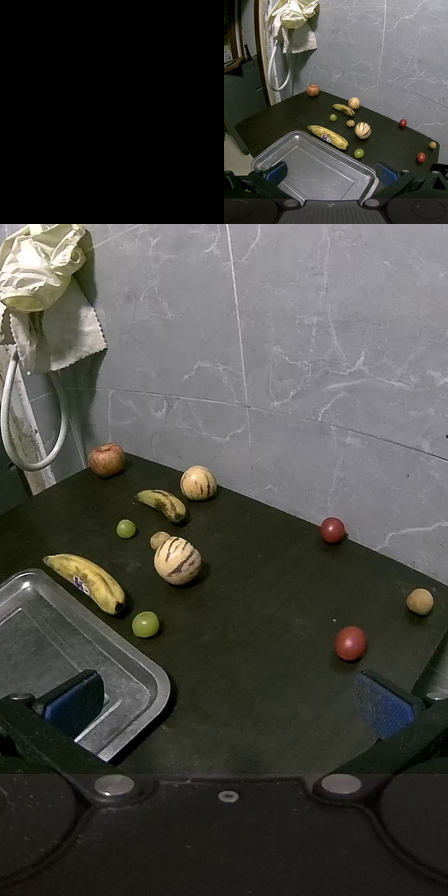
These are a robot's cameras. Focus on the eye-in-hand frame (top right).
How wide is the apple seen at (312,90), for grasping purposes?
2.6in
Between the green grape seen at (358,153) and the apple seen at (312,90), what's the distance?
15.8in
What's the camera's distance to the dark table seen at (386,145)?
16.8in
